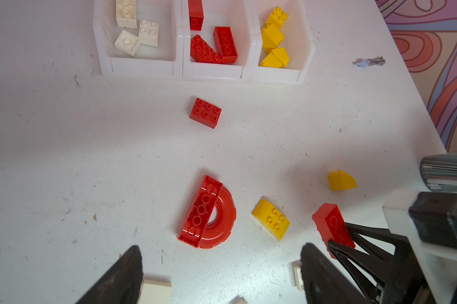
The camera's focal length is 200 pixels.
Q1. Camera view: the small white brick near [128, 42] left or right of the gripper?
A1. left

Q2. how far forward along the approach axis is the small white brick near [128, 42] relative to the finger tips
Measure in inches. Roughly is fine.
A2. 13 in

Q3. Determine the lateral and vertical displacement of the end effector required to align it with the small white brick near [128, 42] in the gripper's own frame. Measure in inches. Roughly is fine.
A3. left 6 in, up 3 in

